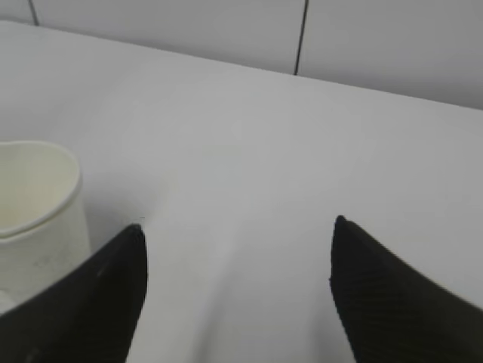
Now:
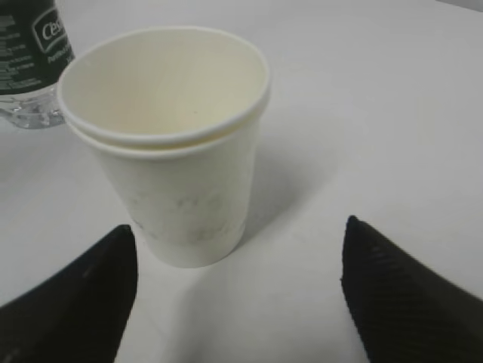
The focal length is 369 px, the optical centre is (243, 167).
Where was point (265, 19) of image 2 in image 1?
[85, 85]
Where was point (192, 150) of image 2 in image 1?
[36, 229]
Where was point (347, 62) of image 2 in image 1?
[159, 116]
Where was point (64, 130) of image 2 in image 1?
out of view
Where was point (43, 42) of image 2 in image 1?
out of view
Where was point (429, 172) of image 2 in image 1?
[222, 191]
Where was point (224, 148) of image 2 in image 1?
[59, 222]
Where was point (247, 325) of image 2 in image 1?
hidden
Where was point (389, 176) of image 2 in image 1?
[196, 201]
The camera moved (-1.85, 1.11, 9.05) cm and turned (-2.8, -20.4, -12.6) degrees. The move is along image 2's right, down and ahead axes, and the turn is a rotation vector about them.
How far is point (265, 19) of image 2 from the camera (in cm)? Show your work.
Match in image 1: (85, 85)
Lens distortion: small
Corrected for the turn = (85, 85) rotated by (2.8, 20.4, 12.6) degrees = (245, 56)
Shift in y = 56 − 19 = 37 px
Pixels from centre = 56 − 167 = -111 px
Depth = (focal length × move down − pixels from centre × move ahead) ÷ shift = (369 × 1.11 − (-111) × 9.05) ÷ 37 = (409.59 − (-1004.55)) ÷ 37 = 1414.14 ÷ 37 = 38.2 cm
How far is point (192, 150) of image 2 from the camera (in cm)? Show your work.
Match in image 1: (36, 229)
Lens distortion: small
Corrected for the turn = (36, 229) rotated by (2.8, 20.4, 12.6) degrees = (180, 177)
Shift in y = 177 − 150 = 27 px
Pixels from centre = 177 − 167 = 10 px
Depth = (focal length × move down − pixels from centre × move ahead) ÷ shift = (369 × 1.11 − 10 × 9.05) ÷ 27 = (409.59 − 90.5) ÷ 27 = 319.09 ÷ 27 = 11.8 cm
